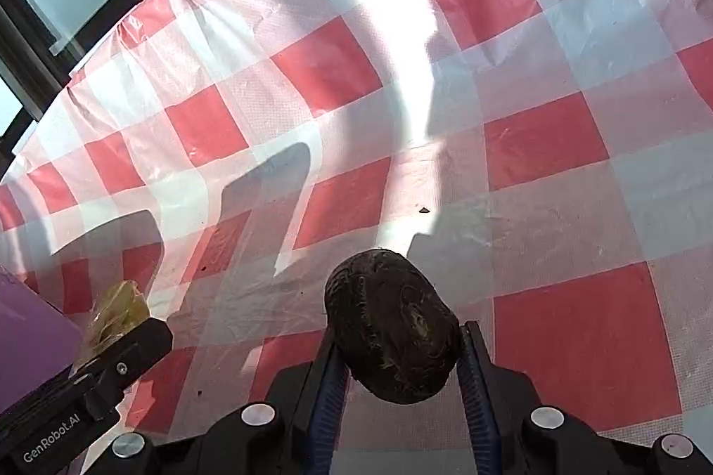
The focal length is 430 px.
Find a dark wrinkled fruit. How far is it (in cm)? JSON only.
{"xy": [398, 337], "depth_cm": 9.7}
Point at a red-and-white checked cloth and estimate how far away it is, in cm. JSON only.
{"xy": [620, 55], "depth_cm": 19.5}
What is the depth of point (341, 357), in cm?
10.0
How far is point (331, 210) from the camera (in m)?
0.244
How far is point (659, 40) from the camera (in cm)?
18.1
